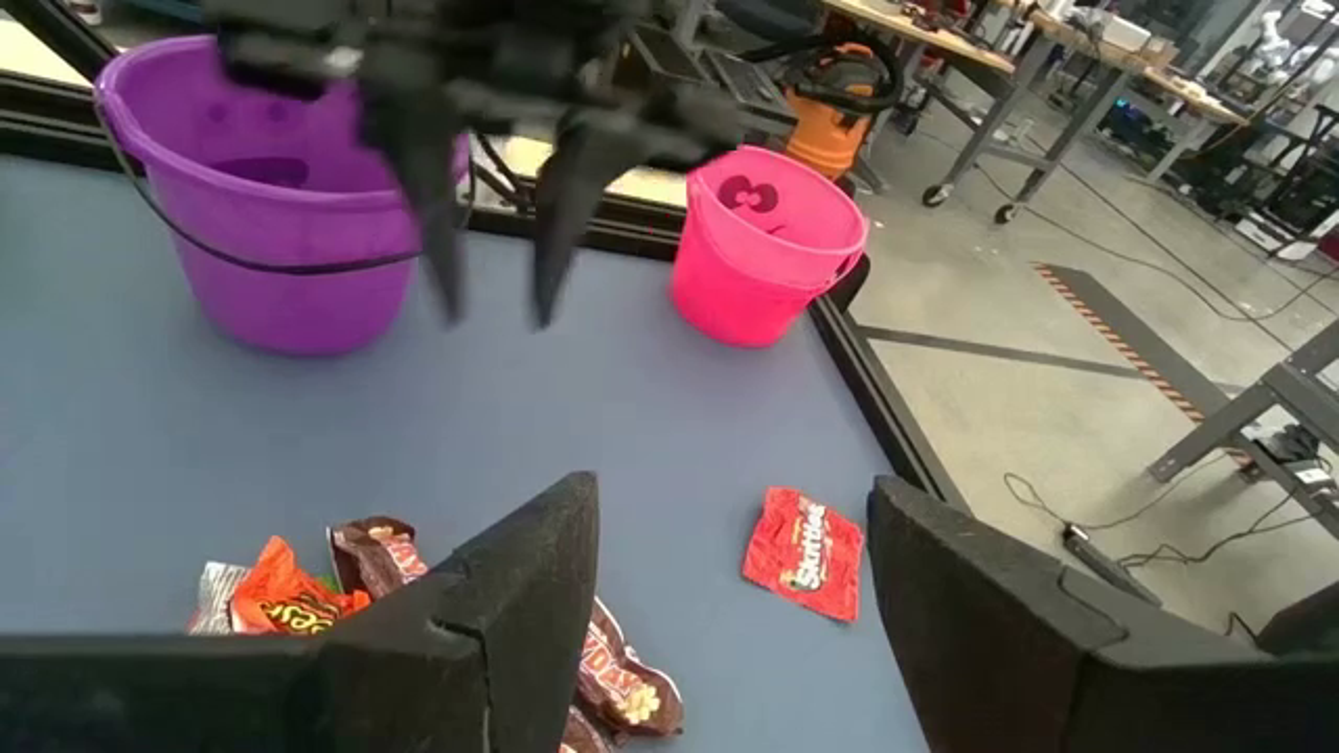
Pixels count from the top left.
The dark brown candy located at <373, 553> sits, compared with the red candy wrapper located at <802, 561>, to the left in the photo.
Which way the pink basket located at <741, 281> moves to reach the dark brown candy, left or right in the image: left.
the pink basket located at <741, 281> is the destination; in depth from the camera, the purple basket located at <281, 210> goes farther
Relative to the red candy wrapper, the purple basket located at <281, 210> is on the left in the image.
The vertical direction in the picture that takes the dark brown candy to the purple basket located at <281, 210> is up.
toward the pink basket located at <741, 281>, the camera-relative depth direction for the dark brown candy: farther
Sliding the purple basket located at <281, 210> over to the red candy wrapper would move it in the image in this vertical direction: down.
